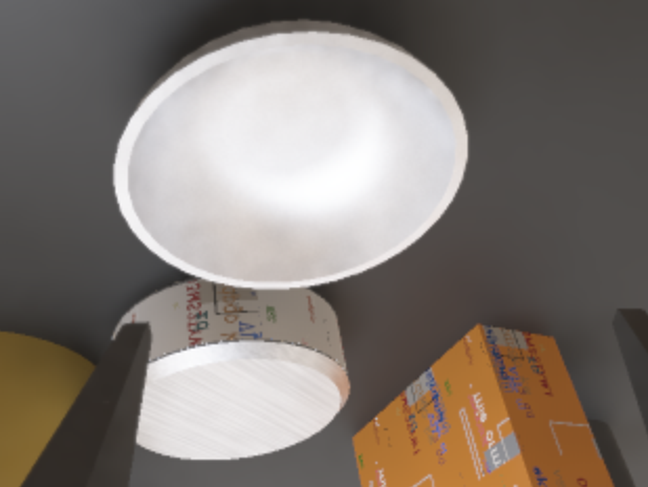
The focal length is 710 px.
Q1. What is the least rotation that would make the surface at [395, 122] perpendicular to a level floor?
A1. 50°.

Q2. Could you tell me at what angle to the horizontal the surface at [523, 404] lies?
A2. 90°.

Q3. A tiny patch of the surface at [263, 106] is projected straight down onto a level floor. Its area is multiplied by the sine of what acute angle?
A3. 90°.

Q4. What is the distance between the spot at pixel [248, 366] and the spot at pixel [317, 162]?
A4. 7 centimetres.

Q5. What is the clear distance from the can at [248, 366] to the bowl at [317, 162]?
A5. 2 centimetres.

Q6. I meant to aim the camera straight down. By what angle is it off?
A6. 51°.

